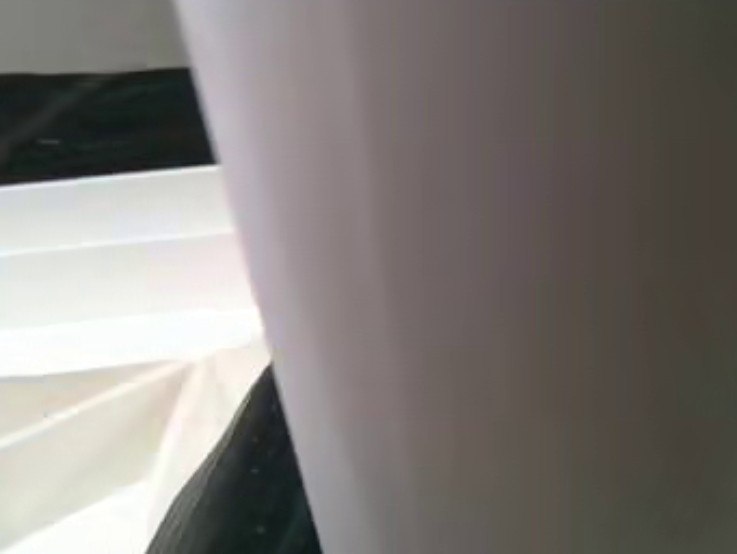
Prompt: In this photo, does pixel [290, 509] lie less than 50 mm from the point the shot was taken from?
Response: no

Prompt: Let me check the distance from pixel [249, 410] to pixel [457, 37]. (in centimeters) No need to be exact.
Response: ~4 cm

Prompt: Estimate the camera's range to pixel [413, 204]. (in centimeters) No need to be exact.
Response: ~5 cm

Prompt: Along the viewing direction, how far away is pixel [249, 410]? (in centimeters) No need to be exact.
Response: ~7 cm

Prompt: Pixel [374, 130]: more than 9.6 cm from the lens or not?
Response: no

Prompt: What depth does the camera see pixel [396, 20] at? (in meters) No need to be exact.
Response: ~0.04 m

